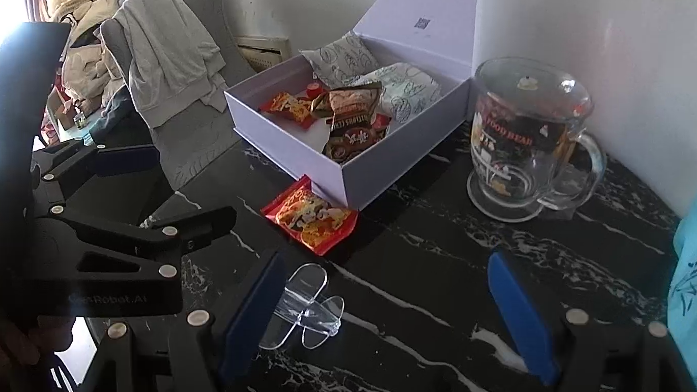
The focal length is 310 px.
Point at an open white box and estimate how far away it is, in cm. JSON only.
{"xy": [410, 141], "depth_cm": 29.0}
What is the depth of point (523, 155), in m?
0.20
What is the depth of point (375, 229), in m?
0.26
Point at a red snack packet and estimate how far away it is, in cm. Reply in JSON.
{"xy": [313, 217], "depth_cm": 24.9}
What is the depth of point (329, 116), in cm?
31.6
